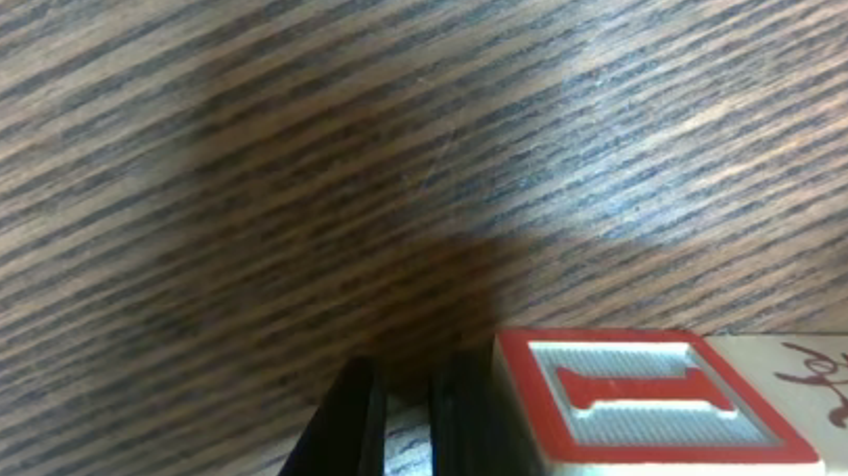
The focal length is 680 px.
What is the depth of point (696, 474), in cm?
6.8
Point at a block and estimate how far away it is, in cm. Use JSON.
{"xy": [667, 445], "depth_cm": 7.1}
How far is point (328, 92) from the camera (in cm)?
8.8
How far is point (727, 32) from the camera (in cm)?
8.8
